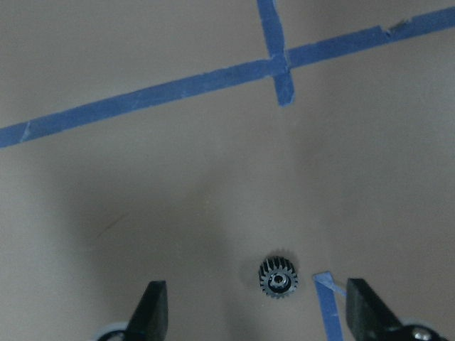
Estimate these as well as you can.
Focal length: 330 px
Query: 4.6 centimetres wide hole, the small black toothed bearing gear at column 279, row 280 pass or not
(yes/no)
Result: Yes.
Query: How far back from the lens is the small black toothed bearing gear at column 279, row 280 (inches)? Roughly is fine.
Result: Roughly 8 inches.
